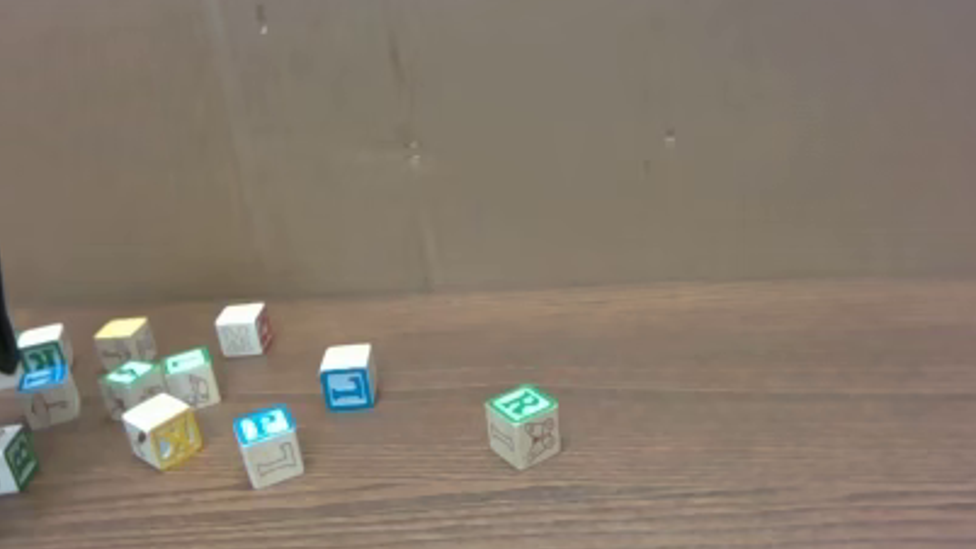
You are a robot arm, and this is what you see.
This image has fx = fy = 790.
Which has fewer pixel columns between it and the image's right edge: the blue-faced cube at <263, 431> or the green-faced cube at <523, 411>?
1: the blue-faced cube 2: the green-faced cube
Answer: 2: the green-faced cube
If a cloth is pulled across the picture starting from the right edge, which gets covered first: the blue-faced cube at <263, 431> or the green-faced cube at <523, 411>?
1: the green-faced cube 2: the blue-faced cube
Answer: 1: the green-faced cube
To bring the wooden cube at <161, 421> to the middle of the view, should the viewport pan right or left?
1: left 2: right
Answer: 1: left
